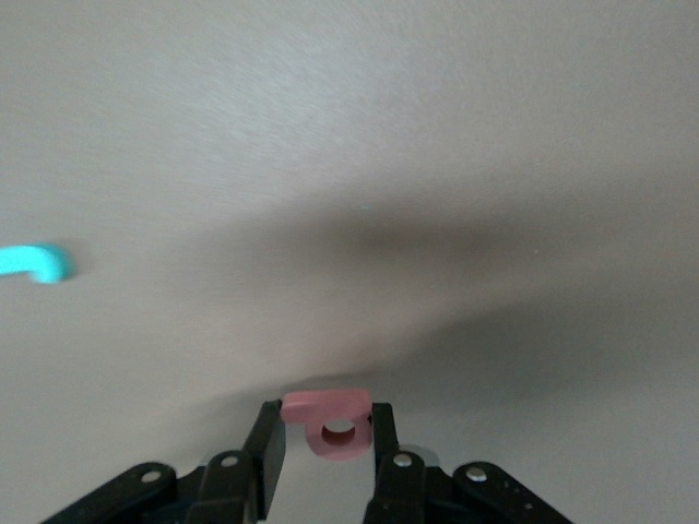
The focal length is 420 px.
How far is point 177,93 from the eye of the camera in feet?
0.483

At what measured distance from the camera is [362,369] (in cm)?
16.9

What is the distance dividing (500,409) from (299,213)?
0.373 feet

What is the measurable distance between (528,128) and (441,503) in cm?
12.4

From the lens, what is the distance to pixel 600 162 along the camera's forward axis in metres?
0.152

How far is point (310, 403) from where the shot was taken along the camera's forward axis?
0.507ft

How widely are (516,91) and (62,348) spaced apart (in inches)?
7.80

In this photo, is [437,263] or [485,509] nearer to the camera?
[485,509]

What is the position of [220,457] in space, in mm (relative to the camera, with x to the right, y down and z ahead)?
(-37, 54, 118)

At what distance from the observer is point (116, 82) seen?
5.76 inches

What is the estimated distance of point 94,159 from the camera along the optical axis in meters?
0.152

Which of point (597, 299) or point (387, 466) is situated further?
point (597, 299)

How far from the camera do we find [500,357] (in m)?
0.169

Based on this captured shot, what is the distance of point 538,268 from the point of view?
161 mm

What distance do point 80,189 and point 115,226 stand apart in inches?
0.70

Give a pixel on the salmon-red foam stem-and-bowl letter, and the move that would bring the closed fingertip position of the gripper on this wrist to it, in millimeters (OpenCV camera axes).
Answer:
(330, 425), offset (1, 1, 6)

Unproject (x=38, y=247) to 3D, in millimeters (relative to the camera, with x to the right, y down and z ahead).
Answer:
(-117, -7, 156)
